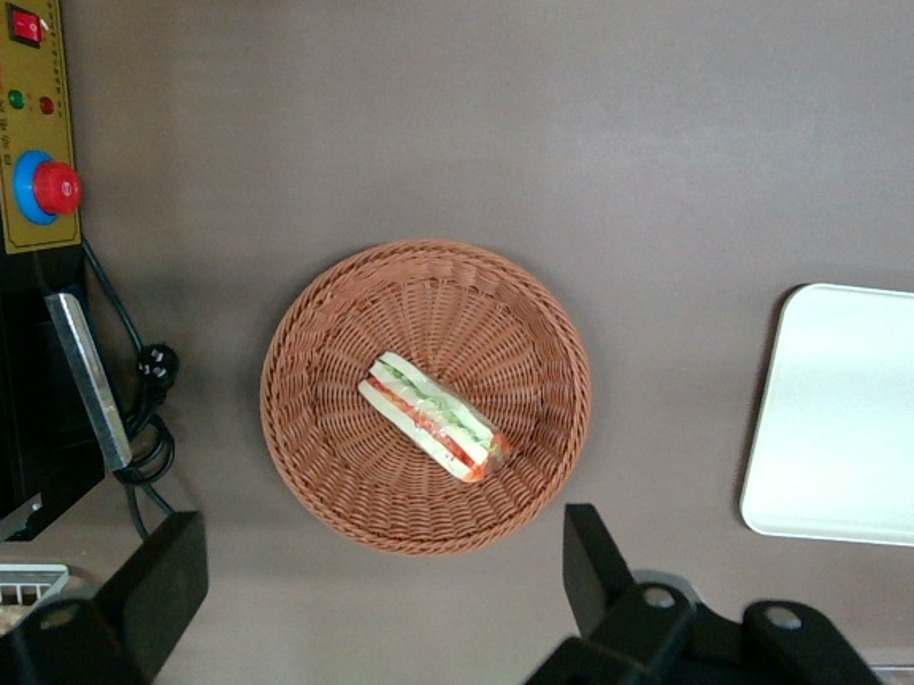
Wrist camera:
Q: I'm about to grab the sandwich. How wide is it in mm? Leave out the unit.
A: 50
